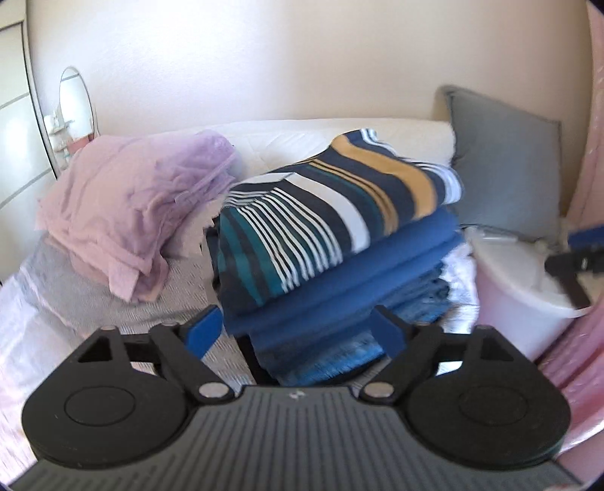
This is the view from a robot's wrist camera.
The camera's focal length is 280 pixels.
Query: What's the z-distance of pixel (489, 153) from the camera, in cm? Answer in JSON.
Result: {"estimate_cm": 60.9}
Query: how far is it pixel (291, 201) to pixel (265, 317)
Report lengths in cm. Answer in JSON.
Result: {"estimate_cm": 13.7}
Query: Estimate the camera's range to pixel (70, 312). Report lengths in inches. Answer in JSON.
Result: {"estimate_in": 21.9}
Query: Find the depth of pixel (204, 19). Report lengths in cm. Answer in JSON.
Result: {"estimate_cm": 70.8}
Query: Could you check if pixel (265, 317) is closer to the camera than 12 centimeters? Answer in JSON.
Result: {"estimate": false}
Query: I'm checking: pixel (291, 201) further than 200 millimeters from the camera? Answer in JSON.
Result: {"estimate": true}
